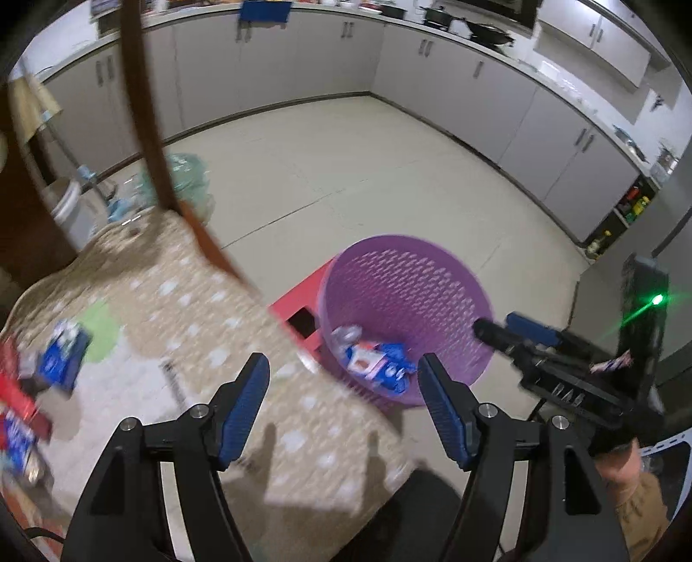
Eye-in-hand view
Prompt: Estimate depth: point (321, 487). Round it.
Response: Its depth is about 6 in.

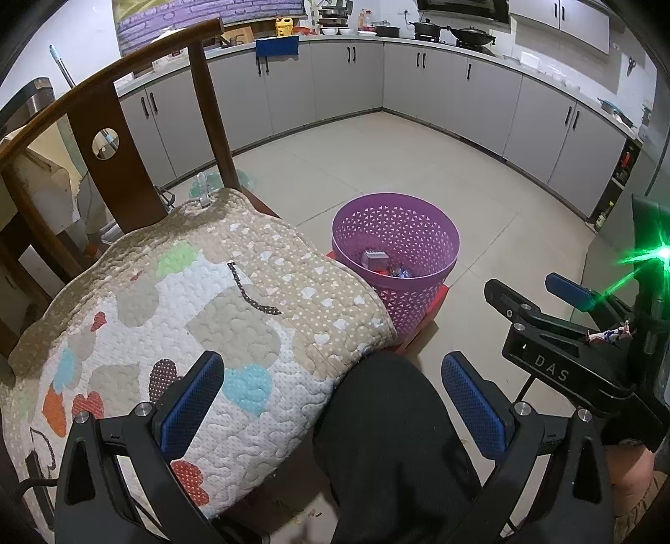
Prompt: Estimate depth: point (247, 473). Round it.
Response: Its depth is about 8 in.

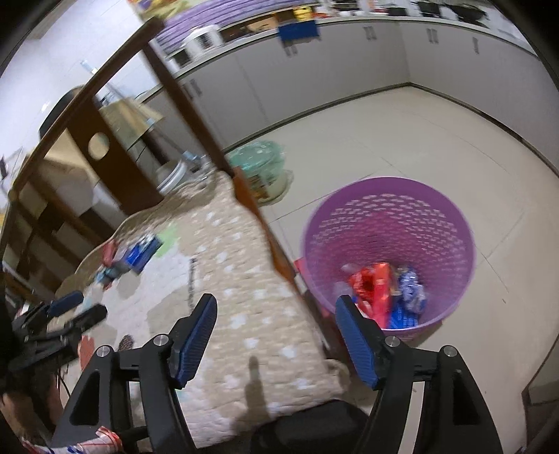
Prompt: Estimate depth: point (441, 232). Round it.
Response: Its depth is about 9 in.

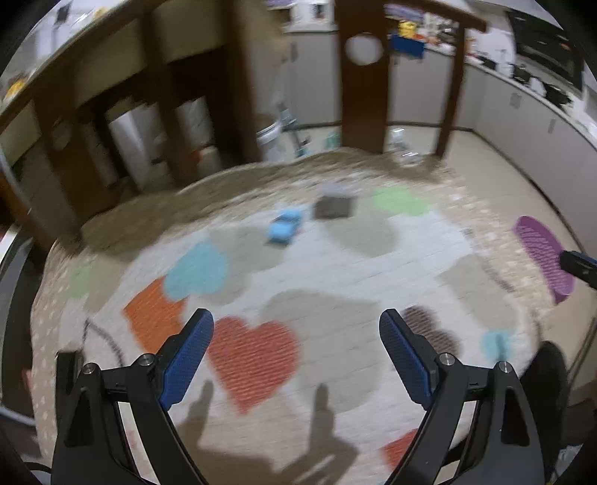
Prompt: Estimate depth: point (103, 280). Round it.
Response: Its depth is about 10 in.

